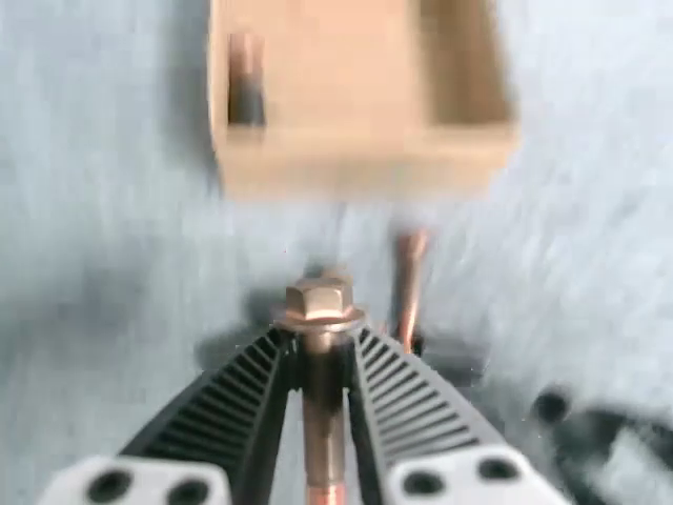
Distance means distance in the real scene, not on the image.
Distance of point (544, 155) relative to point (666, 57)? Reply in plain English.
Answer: From point (666, 57) to point (544, 155) it is 4.8 in.
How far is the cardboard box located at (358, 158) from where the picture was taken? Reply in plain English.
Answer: The scene depth at the cardboard box located at (358, 158) is 9.4 in.
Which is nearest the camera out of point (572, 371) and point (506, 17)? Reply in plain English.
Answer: In the depth comparison of point (572, 371) and point (506, 17), the closer one is point (572, 371).
